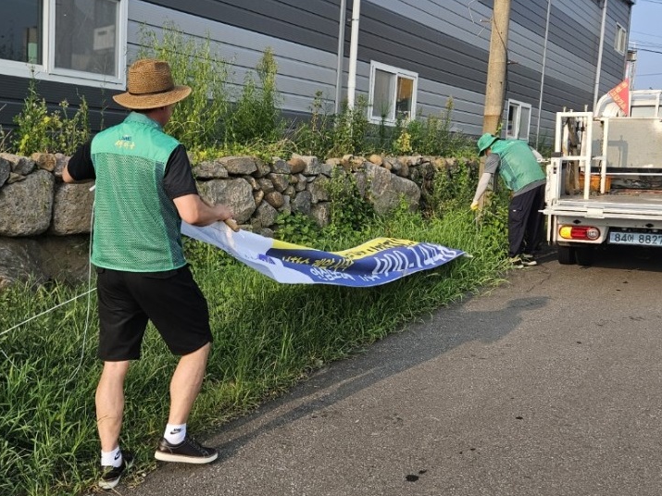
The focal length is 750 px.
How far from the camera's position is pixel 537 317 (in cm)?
685

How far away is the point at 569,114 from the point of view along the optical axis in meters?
9.69

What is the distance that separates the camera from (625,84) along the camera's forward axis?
433 inches

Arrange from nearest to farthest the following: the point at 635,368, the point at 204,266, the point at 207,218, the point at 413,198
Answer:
1. the point at 207,218
2. the point at 635,368
3. the point at 204,266
4. the point at 413,198

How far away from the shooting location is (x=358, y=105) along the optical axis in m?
10.7

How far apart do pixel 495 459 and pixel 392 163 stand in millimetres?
6555

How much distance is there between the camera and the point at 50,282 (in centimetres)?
609

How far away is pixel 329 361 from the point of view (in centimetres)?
549

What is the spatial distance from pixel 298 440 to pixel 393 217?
224 inches

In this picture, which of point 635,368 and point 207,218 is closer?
point 207,218

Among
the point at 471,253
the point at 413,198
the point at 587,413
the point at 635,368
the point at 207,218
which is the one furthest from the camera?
the point at 413,198

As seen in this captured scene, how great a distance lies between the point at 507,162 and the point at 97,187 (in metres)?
6.66

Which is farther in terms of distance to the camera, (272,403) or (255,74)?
(255,74)

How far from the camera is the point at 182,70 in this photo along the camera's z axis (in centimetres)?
769

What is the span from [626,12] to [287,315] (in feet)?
84.1

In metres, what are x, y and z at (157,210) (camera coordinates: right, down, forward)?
(-0.82, -0.18, 3.54)

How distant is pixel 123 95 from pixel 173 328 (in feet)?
3.88

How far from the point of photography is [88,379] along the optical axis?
4.27m

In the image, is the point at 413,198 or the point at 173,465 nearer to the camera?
the point at 173,465

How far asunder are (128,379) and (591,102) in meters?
22.9

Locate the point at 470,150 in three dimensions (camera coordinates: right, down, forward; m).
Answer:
(2.52, -1.76, 13.50)

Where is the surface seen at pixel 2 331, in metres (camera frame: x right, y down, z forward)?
(-2.00, 0.51, 4.56)

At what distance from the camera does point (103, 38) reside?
778cm
